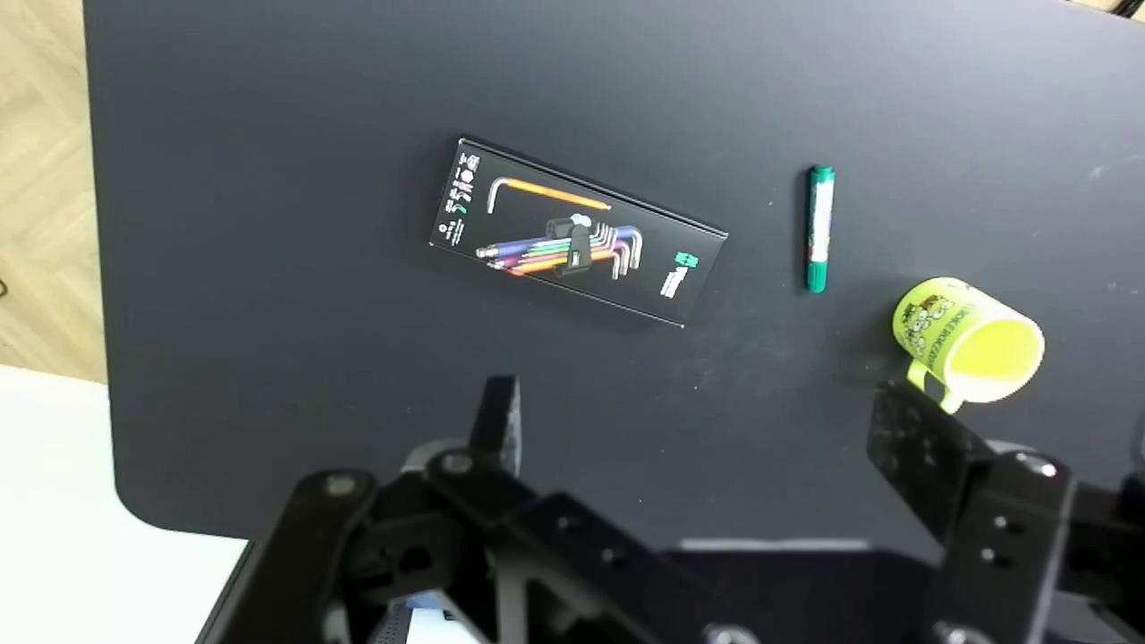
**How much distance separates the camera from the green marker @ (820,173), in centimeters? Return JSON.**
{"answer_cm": 57.6}

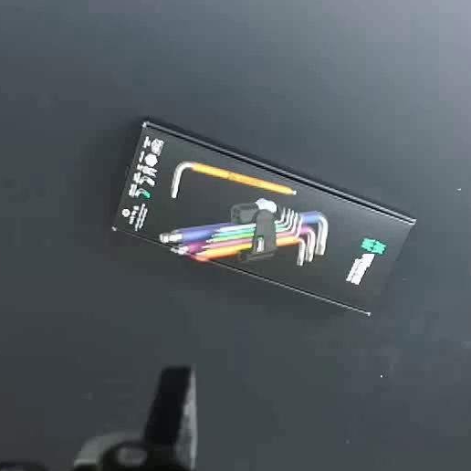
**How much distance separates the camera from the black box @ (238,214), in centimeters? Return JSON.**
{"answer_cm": 56.7}

